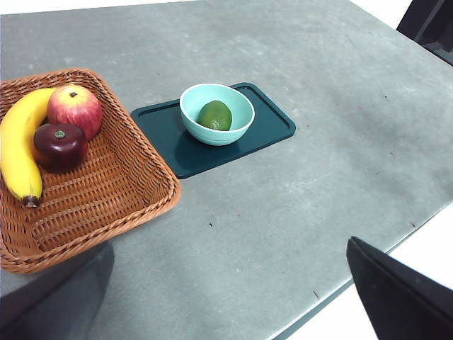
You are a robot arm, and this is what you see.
jaw alignment to the red apple at pixel (73, 105) (centimeters) ... left by 20.7, up by 0.2
the banana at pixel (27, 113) lateral offset from the jaws (centimeters) ... left by 27.0
measured fingertip distance to the wicker basket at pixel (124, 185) (centimeters) ... 34.5
forward distance from the gripper tips along the gripper's pointing direction to the teal bowl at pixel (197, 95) (centimeters) ... 43.7
the teal bowl lateral offset from the jaws (centimeters) ... left by 5.8
remaining stroke from the gripper tips to the red apple at pixel (73, 105) (centimeters) ... 31.8
